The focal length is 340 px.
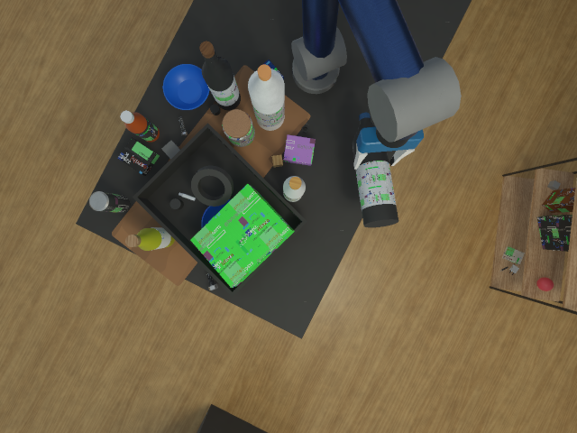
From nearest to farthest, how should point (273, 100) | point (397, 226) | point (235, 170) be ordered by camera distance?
point (273, 100), point (235, 170), point (397, 226)

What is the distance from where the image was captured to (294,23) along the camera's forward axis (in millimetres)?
1070

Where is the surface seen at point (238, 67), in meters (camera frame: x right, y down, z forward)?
(-0.155, -0.461, 1.065)

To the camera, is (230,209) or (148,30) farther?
(148,30)

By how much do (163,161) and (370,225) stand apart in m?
0.65

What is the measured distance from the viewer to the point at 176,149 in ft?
3.34

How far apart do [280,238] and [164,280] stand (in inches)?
50.78

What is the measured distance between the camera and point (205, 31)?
1.07 meters

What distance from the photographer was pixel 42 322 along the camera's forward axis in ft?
6.38

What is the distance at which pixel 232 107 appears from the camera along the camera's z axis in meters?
1.04

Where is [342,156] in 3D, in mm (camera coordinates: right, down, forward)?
(165, -185, 1061)

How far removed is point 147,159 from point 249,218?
37.3cm

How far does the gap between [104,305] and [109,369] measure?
0.36m

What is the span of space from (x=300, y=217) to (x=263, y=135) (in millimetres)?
287

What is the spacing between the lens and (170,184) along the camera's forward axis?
3.444 feet

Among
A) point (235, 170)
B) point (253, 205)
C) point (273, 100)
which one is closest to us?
point (273, 100)

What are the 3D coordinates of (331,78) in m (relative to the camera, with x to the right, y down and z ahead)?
(0.128, -0.412, 1.032)

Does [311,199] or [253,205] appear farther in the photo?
[311,199]

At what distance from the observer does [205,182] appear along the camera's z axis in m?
1.05

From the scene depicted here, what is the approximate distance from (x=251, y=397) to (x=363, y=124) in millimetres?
1676

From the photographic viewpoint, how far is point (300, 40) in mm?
911

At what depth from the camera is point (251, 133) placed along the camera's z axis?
1.00 m
